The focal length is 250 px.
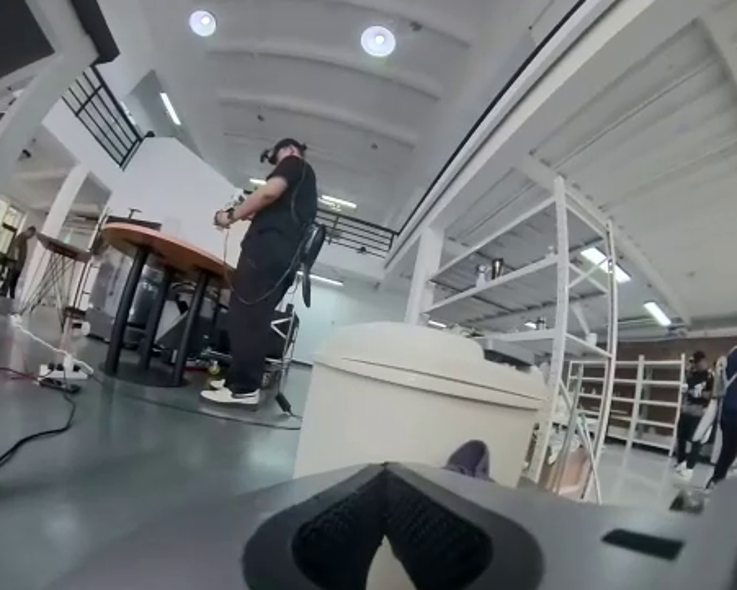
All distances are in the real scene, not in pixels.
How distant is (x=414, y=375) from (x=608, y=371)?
1.725 meters

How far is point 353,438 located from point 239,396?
4.133 feet

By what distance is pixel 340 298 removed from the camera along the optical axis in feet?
20.544

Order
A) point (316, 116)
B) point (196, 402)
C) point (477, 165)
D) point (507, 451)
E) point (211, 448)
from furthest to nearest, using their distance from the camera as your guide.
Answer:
point (316, 116) → point (477, 165) → point (196, 402) → point (211, 448) → point (507, 451)

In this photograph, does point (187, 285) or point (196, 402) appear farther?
point (187, 285)

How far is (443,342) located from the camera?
0.511 feet

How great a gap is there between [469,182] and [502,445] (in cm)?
274.9

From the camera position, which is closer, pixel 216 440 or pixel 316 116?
pixel 216 440

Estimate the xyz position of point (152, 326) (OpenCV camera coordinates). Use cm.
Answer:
(-150.1, 15.5, 141.1)

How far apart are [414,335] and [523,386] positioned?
100 mm

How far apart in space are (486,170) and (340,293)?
4.642 meters

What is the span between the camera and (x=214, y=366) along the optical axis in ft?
5.999

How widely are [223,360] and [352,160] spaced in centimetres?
653.7

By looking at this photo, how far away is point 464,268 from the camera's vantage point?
246.7 centimetres

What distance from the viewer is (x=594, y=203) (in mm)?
2191

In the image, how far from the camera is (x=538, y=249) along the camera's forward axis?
1.798m

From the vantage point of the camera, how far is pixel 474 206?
301.8cm

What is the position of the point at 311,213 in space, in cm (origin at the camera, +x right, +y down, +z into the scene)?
(-34.8, -50.5, 150.0)

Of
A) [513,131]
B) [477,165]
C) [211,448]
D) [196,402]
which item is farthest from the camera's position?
[477,165]

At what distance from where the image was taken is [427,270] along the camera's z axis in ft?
10.294

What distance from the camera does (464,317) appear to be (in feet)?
8.889

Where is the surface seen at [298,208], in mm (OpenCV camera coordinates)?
(-410, -515, 1429)

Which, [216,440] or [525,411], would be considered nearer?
[525,411]
